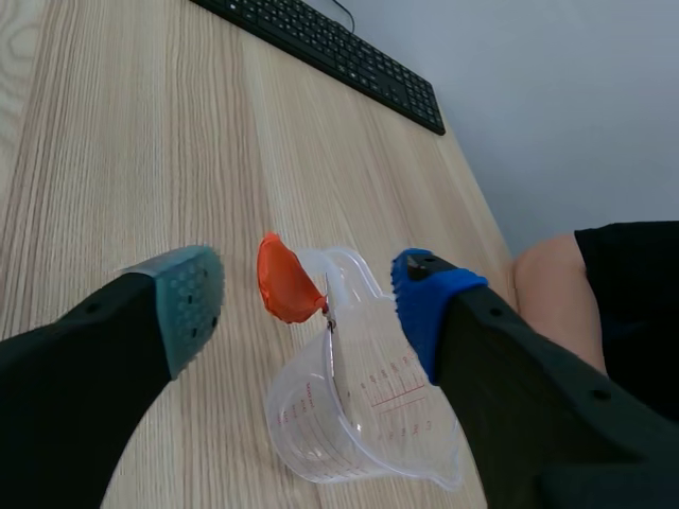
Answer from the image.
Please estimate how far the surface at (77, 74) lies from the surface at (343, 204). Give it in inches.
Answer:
9.2 inches
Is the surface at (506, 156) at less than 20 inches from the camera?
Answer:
no
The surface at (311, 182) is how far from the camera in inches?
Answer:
15.4 inches
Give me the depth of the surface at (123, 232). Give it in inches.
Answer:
9.9 inches
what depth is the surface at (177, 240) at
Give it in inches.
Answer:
10.7 inches
